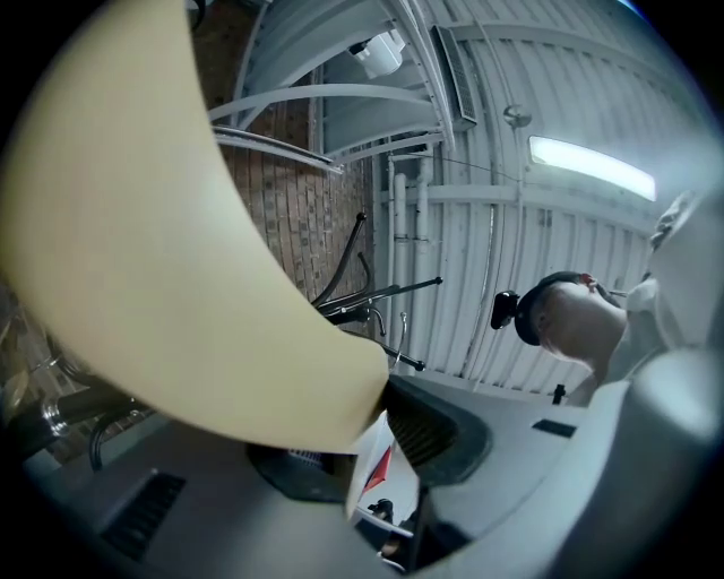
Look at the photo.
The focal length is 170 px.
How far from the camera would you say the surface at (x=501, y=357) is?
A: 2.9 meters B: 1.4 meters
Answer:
B
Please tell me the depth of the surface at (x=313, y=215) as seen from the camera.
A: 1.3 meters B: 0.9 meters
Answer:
B
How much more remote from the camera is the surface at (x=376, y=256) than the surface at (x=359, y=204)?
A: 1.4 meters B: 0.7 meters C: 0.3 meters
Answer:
C
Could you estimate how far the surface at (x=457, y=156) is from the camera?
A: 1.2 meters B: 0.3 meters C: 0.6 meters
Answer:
A
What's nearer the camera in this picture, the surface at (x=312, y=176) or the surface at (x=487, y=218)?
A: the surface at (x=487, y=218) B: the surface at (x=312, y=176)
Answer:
B
